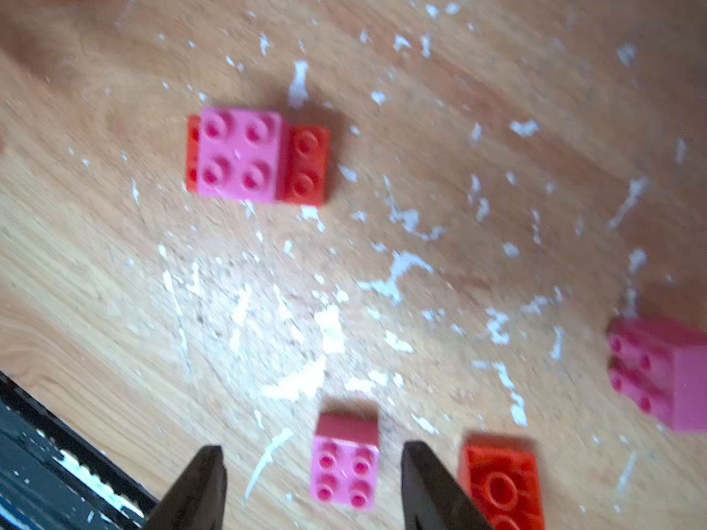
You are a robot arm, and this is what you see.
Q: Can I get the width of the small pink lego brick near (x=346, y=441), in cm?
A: ~3.1 cm
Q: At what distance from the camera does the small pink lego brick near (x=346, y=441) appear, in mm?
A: ~171 mm
